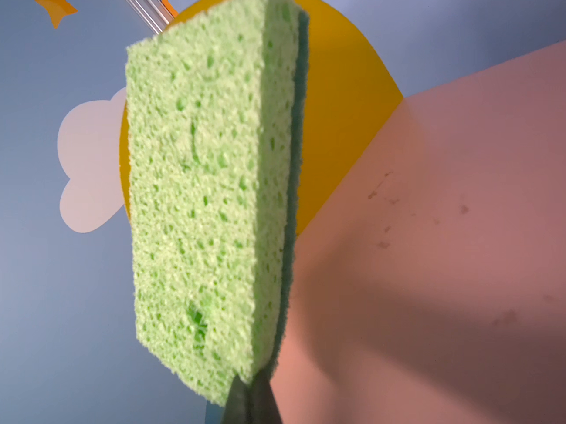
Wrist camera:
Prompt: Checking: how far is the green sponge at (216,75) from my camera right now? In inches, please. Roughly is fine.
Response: 3 inches

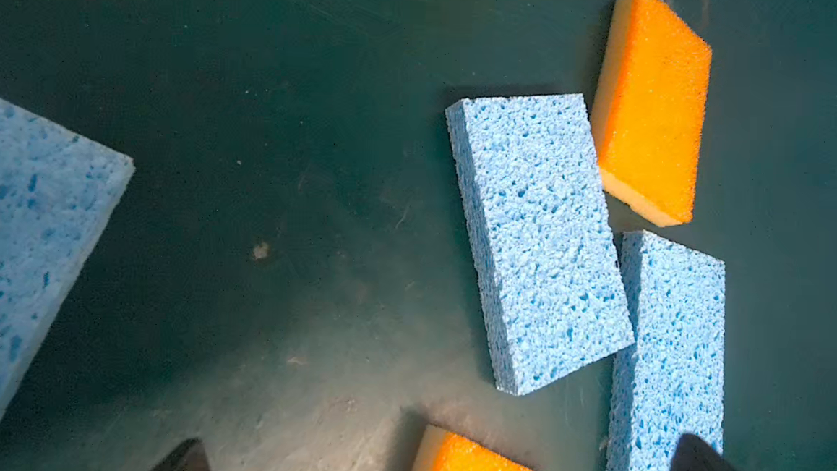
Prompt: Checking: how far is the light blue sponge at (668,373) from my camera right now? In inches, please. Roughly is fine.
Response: 10 inches

